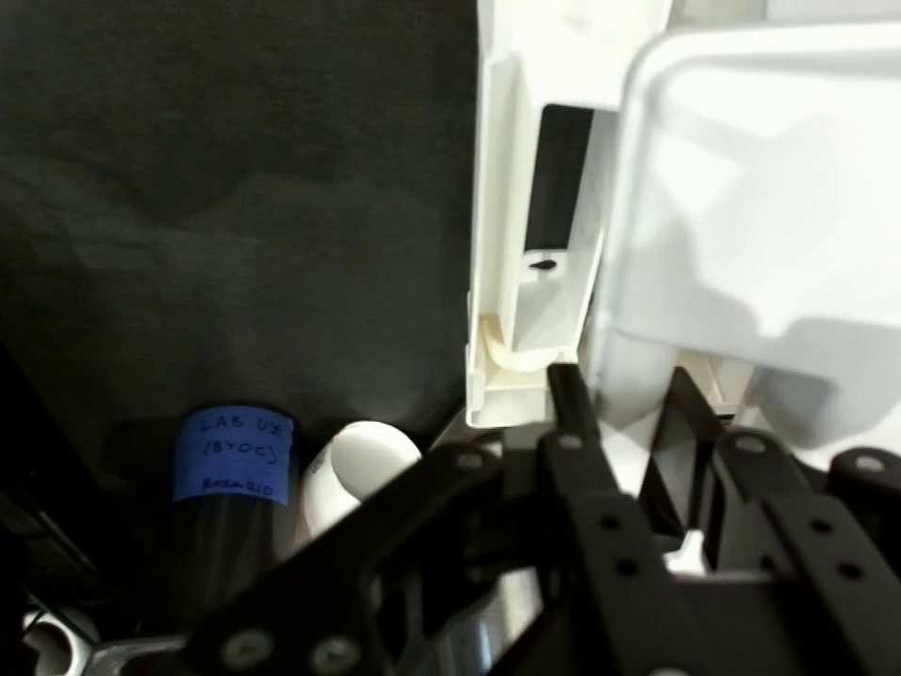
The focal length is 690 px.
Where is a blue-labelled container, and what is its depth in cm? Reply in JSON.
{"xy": [233, 454], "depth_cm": 33.9}
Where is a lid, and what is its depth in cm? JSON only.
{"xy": [796, 207], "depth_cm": 11.2}
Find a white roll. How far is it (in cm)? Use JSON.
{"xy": [370, 460], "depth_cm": 37.4}
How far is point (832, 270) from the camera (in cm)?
11.8
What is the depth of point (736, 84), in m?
0.102
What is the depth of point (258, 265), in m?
0.275
